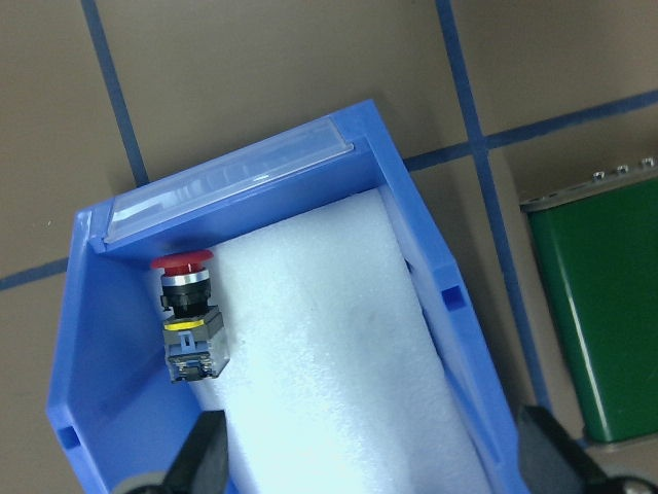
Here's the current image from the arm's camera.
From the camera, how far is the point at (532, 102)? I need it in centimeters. Approx. 33.1 cm
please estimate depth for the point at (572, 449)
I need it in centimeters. Approx. 11.7 cm
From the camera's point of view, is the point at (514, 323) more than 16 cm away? Yes
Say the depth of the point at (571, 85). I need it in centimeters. Approx. 32.9 cm
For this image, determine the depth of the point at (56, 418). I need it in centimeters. Approx. 22.6 cm
